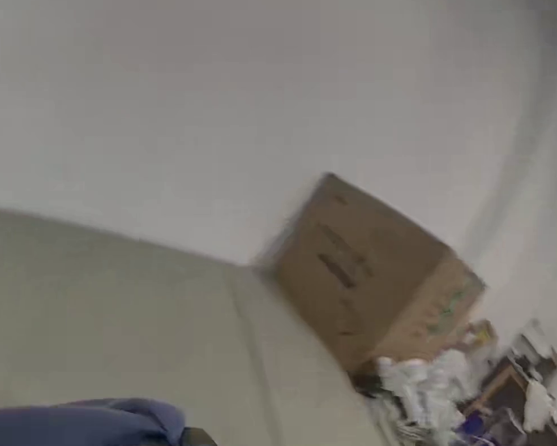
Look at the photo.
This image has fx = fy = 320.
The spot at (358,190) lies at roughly one thousand one hundred ninety-four millimetres from the camera.
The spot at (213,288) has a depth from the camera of nine hundred seventy-four millimetres.
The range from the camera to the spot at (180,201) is one thousand sixty-nine millimetres.
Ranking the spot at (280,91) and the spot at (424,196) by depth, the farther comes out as the spot at (424,196).
